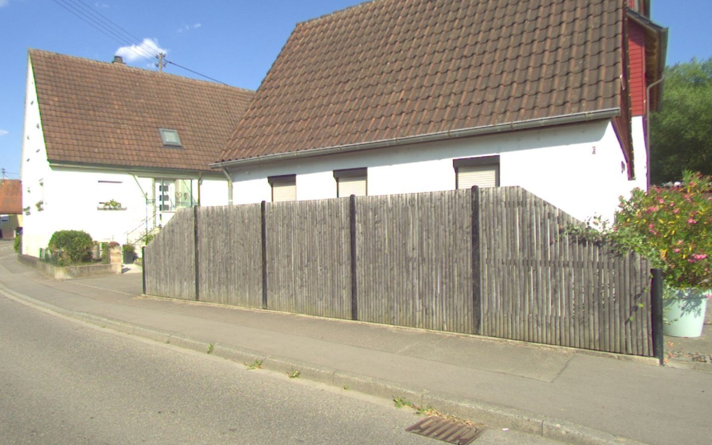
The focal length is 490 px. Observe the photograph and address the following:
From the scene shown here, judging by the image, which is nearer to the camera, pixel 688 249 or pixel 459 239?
pixel 459 239

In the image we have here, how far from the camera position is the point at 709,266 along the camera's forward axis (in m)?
6.20

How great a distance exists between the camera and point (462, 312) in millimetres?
6285

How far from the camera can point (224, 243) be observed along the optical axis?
29.2 feet

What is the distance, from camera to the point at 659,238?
673cm

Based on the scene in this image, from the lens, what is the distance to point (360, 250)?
720 centimetres

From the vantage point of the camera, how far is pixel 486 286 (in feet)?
20.2

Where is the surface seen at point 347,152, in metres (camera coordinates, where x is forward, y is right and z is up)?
(8.84, -0.15, 1.21)

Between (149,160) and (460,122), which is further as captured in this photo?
(149,160)

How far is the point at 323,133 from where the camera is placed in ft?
31.9

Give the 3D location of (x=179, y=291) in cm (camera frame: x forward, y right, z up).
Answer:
(969, -357, -135)

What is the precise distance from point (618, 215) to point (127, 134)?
21464 mm

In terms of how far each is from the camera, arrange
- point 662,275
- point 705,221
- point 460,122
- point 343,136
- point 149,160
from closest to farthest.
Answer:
1. point 662,275
2. point 705,221
3. point 460,122
4. point 343,136
5. point 149,160

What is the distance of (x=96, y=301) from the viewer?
11619 millimetres

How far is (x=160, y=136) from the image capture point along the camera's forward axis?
23516 millimetres

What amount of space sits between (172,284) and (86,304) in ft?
9.79

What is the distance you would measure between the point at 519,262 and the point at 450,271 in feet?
2.86

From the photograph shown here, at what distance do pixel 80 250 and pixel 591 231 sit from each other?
16.0m

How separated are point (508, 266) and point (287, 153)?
17.3 feet

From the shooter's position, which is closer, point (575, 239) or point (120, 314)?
point (575, 239)

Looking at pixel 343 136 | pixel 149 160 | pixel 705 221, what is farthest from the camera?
pixel 149 160

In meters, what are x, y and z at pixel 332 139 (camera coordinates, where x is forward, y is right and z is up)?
(9.37, -0.46, 1.54)

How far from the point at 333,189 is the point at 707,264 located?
5.79 meters
